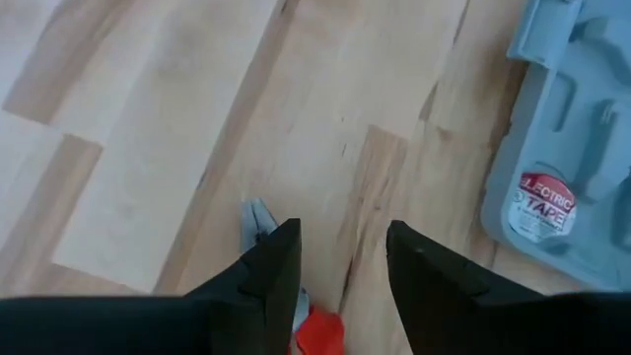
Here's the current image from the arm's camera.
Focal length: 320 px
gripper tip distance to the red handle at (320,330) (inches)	1.9
